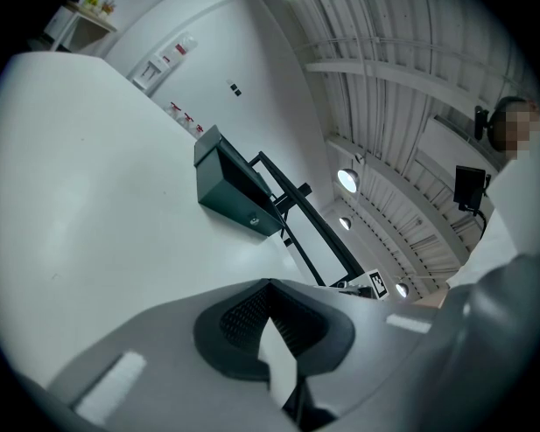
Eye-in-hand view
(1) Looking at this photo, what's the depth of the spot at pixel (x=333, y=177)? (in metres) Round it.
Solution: 4.0 metres
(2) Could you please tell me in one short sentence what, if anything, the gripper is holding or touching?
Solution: The gripper doesn't appear to be holding any object.
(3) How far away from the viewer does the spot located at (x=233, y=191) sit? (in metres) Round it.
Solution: 0.2 metres
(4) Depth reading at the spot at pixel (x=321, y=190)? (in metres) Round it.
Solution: 4.5 metres
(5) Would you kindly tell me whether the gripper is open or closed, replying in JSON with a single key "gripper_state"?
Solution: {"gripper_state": "open"}
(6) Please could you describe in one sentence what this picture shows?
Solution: A tilted wide-angle view from a gripper shows a white tabletop with an open dark green box-like container on it, a black frame beside it, a white wall, and a ribbed ceiling with hanging lamps, with a person partly visible at the right edge.
